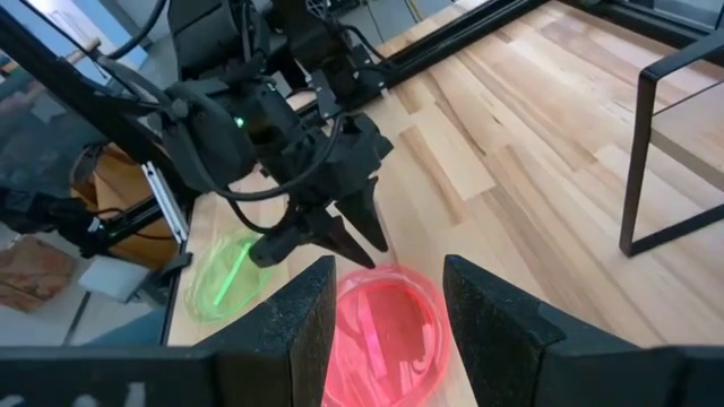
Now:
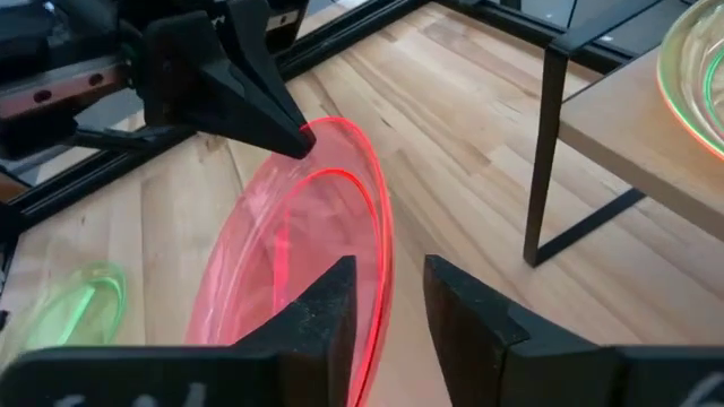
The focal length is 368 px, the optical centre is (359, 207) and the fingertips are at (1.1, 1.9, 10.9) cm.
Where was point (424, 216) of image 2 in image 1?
[527, 206]
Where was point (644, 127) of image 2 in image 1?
out of view
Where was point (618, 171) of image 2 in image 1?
[709, 178]
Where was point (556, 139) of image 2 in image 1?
[647, 147]
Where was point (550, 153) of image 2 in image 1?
[642, 158]
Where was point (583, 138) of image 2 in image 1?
[673, 146]
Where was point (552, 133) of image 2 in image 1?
[644, 142]
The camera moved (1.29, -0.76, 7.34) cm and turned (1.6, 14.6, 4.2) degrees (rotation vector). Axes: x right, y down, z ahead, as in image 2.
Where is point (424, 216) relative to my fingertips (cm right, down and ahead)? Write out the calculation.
Same point in image 1: (527, 206)
Lens distortion: small
Without the rotation = (527, 206) rotated by (-1.6, -14.6, -4.2) degrees = (423, 208)
Shift in y = 208 - 216 = -8 px, too small to triangulate
Depth ≈ 33.4 cm
Right of the camera = (x - centre x) * depth / focal length = (424 - 359) * 33.4 / 368 = 5.9 cm
Down from the camera = (y - centre y) * depth / focal length = (216 - 207) * 33.4 / 368 = 0.8 cm
From the fingertips = (right, down, depth) - fingertips = (5.9, 0.8, 33.4) - (1.1, 1.9, 10.9) = (4.8, -1.1, 22.5) cm
Would closing now pinch that exact spot? no
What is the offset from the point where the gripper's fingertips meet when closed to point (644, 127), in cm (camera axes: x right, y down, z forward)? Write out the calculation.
Same point in image 1: out of view, so can't triangulate
Depth ≈ 14.7 cm
Right of the camera ≈ 11.6 cm
Down from the camera ≈ -3.2 cm
From the fingertips = (right, down, depth) - fingertips = (11.6, -3.2, 14.7) - (1.1, 1.9, 10.9) = (10.5, -5.1, 3.8) cm
Would closing now pinch that exact spot? no
